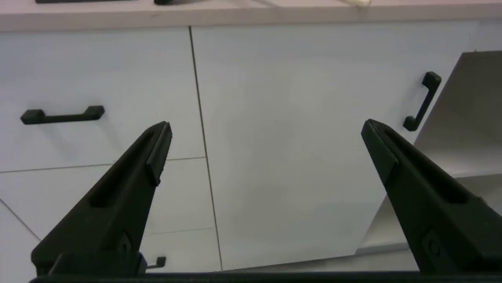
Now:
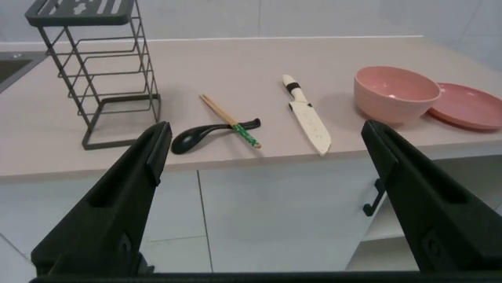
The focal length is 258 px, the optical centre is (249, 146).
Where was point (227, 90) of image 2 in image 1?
out of view
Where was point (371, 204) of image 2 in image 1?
[415, 116]
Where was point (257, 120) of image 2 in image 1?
out of view
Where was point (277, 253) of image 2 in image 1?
[291, 193]
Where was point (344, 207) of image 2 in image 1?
[379, 118]
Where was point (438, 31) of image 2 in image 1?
out of view
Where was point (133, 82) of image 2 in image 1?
out of view
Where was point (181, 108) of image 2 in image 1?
out of view
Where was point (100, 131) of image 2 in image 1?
out of view
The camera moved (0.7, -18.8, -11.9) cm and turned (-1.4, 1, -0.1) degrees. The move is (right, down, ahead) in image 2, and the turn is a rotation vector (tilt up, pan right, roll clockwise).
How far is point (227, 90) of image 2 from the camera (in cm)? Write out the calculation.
Match in image 1: out of view, so can't triangulate
Estimated depth: about 59.0 cm
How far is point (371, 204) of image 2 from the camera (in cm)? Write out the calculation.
Match in image 1: (415, 116)
Lens distortion: small
With the camera's turn undone = (415, 116) rotated by (1.4, -1, 0.1) degrees = (409, 110)
Disparity in y = 110 - 204 = -94 px
Pixels from centre = 110 - 146 = -36 px
Depth = (focal length * move down - pixels from centre * move ahead) / disparity = (258 * (-18.8) - (-36) * (-11.9)) / (-94) = (-4850.4 - 428.4) / (-94) = -5278.8 / (-94) = 56.2 cm
